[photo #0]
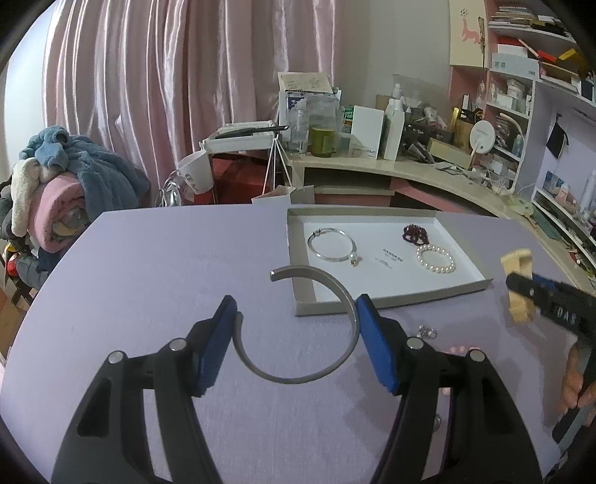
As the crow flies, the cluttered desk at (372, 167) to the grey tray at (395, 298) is 57 centimeters.
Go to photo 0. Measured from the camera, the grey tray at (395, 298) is 23 centimeters away.
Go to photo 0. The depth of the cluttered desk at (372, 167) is 69 centimeters.
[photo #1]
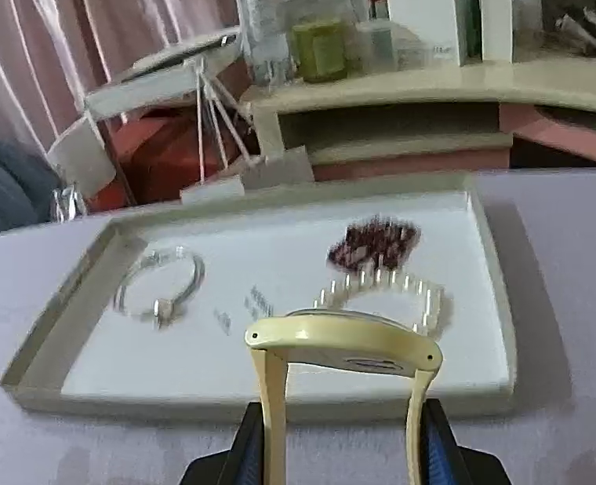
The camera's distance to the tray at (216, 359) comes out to 27 centimeters.
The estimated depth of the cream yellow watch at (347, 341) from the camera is 11 centimeters.
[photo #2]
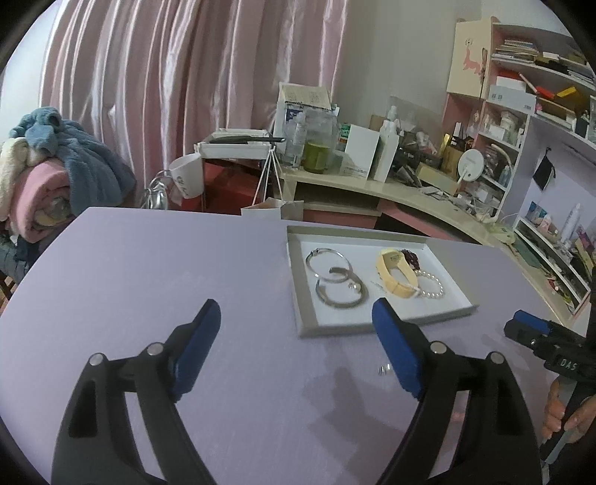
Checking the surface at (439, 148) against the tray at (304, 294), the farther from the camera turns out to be the surface at (439, 148).
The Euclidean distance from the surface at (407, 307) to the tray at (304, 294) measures 15 centimeters.
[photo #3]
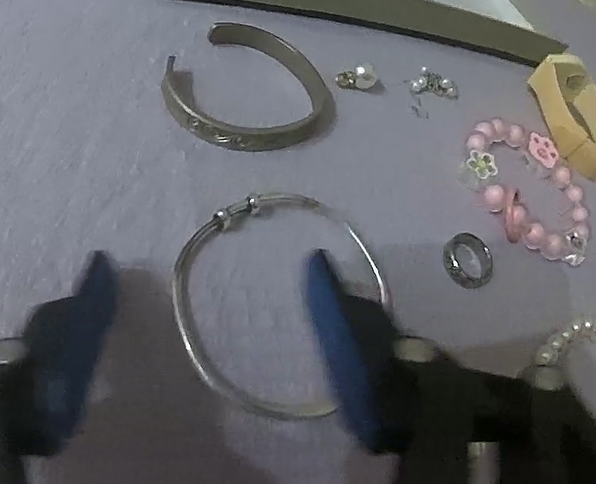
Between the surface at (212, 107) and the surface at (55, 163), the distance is 6 centimeters.
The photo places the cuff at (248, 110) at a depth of 17 centimeters.
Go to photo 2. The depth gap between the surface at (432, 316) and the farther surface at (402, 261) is 9 centimeters.
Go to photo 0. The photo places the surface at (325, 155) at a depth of 71 centimeters.
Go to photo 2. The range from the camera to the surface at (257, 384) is 18 centimeters.
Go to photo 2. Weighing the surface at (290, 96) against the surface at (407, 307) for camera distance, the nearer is the surface at (407, 307).
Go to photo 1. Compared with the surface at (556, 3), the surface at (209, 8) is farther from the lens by 20 centimeters.
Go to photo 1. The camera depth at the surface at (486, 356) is 22 centimeters.
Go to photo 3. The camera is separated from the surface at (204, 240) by 14 centimeters.
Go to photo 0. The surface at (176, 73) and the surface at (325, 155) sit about 71 centimeters from each other.
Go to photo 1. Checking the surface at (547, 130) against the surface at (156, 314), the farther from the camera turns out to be the surface at (547, 130).
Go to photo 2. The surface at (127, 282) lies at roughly 24 centimeters from the camera.
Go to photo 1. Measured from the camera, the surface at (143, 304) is 33 centimeters away.
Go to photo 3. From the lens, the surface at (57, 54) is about 15 centimeters away.
